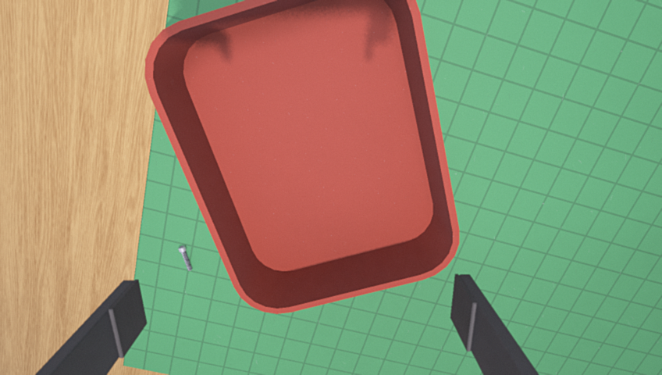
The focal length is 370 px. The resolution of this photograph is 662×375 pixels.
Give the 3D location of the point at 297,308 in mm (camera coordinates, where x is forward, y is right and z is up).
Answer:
(414, -38, -134)

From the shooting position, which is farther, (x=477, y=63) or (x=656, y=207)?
(x=656, y=207)

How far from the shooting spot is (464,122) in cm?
42.5

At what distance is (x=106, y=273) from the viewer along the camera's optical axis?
119.6 centimetres

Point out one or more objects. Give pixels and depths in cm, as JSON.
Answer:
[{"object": "bolt", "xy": [185, 257], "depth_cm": 47.1}, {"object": "bin", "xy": [309, 145], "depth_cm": 42.8}]

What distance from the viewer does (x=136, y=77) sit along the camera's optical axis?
3.258 ft

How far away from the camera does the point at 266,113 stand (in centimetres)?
41.5

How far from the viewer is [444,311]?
0.51 metres

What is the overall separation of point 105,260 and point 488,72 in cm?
123.0

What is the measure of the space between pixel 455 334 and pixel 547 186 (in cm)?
24.0

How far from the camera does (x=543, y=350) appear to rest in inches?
21.26

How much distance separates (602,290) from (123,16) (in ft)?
3.77

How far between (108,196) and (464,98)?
42.22 inches

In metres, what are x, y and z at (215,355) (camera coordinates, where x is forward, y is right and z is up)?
(0.533, -0.165, -0.241)

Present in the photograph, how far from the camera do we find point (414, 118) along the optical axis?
41.9 cm

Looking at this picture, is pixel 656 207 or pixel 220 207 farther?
pixel 656 207

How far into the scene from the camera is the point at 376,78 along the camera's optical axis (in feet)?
1.33
